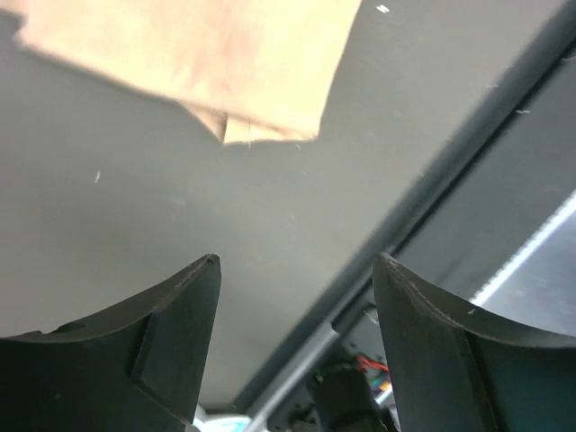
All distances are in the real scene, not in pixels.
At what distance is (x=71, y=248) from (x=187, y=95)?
0.164 m

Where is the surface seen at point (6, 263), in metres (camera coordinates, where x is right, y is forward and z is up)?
(-0.233, 0.283, -0.038)

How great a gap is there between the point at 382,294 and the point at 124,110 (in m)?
0.224

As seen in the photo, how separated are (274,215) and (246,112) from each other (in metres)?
0.096

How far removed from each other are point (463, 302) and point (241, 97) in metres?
0.200

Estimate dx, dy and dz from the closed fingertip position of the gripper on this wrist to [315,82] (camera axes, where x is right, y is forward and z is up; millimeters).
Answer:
(15, 91, 111)

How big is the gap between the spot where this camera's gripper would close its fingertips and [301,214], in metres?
0.166

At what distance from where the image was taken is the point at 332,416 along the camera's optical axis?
335 millimetres

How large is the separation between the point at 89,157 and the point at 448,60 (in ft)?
0.957

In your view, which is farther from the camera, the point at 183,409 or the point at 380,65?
the point at 380,65

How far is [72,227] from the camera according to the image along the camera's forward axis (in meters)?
0.281

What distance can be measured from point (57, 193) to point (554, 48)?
1.390ft

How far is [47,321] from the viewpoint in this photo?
31.1 centimetres

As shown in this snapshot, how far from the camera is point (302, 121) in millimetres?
252

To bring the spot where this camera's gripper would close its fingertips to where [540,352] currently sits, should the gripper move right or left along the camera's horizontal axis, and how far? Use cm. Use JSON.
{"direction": "right", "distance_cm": 3.2}

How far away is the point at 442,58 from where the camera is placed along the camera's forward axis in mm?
281

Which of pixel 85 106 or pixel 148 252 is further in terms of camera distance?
pixel 148 252

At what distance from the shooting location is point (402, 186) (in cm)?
32.1

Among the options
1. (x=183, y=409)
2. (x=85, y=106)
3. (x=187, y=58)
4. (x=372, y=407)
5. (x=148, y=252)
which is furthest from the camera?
(x=372, y=407)

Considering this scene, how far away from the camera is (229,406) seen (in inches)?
15.46

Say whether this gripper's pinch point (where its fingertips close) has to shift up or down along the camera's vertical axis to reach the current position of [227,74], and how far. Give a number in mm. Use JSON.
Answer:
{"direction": "up", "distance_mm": 114}

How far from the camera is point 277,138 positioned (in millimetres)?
273

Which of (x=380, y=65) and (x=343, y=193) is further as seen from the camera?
(x=343, y=193)

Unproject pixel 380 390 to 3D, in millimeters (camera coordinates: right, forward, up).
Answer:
(105, 419, -208)

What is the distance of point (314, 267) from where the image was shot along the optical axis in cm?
33.9

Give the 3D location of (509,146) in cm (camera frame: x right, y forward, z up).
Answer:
(20.0, 32.1, 6.5)

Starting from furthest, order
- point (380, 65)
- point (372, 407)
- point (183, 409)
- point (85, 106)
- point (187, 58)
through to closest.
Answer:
point (372, 407) → point (380, 65) → point (85, 106) → point (187, 58) → point (183, 409)
